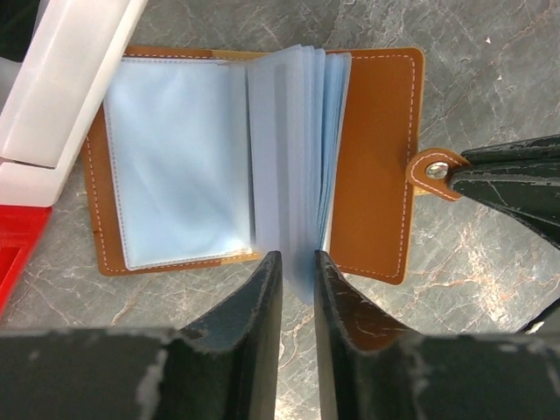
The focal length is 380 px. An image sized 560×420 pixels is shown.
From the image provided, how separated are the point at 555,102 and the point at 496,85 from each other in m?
0.054

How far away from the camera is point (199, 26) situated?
17.1 cm

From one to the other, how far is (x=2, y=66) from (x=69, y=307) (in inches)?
4.30

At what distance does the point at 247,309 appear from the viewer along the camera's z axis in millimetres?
88

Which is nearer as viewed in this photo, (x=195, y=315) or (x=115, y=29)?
(x=115, y=29)

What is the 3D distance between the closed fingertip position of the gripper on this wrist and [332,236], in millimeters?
36

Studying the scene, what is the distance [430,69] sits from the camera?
0.683 feet

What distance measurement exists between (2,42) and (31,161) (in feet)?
0.181

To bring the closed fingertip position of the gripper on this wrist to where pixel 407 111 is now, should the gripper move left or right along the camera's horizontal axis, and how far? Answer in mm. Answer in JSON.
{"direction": "right", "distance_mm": 43}

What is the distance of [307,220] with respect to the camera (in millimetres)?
138

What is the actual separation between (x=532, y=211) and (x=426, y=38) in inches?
4.55

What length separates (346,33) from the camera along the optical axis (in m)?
0.190

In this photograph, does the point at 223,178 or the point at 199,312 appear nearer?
the point at 223,178

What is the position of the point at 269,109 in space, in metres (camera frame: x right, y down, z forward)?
(-0.004, -0.039, 0.146)

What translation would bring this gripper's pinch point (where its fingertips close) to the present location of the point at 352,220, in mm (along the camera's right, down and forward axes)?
(26, -14, 23)

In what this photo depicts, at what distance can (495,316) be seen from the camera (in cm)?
27.7

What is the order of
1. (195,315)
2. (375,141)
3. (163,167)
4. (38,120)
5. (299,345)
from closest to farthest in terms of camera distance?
1. (38,120)
2. (375,141)
3. (163,167)
4. (195,315)
5. (299,345)

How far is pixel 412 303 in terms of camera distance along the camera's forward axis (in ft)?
0.819

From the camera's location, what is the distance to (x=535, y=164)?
0.405 feet

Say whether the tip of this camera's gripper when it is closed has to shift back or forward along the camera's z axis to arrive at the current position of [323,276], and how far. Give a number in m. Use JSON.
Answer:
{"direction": "back", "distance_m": 0.038}

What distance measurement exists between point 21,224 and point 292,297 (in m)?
0.138

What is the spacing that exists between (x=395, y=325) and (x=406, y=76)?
103 mm

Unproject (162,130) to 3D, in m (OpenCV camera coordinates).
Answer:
(-0.053, -0.036, 0.175)

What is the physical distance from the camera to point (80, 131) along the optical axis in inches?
5.58

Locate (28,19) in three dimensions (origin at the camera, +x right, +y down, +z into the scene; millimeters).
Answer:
(-97, -74, 151)

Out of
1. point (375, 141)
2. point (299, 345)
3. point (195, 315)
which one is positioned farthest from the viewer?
point (299, 345)
